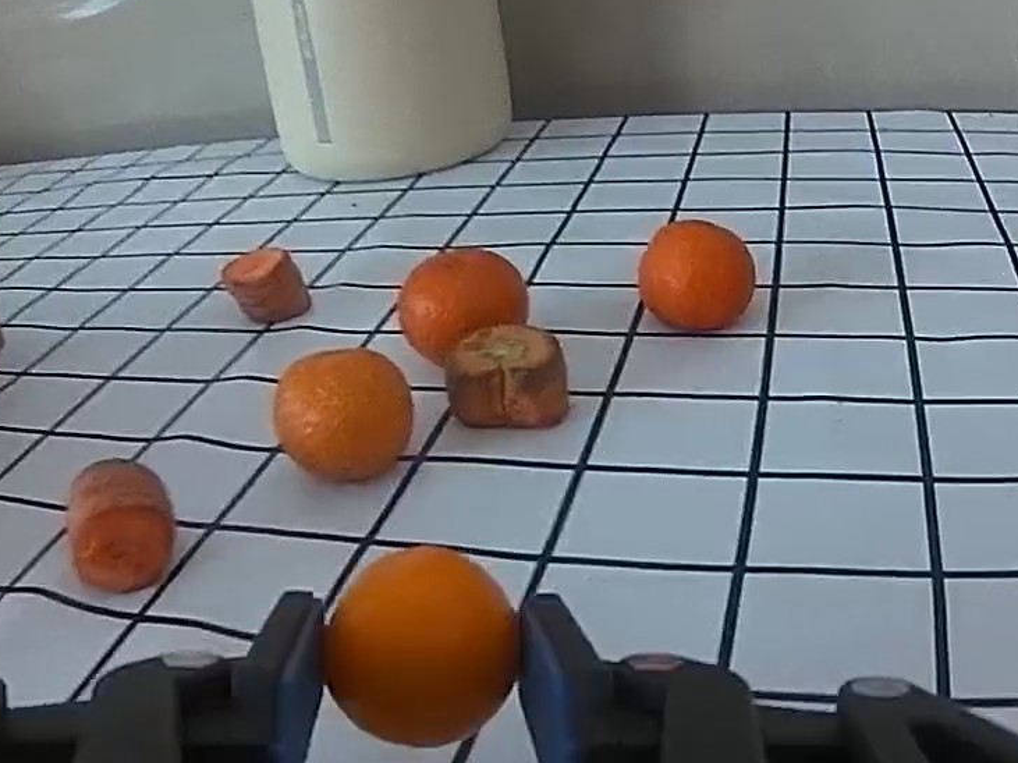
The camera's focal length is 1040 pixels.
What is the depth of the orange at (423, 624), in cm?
13.5
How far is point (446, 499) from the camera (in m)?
0.278
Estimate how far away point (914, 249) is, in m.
0.368
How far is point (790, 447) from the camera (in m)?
0.271
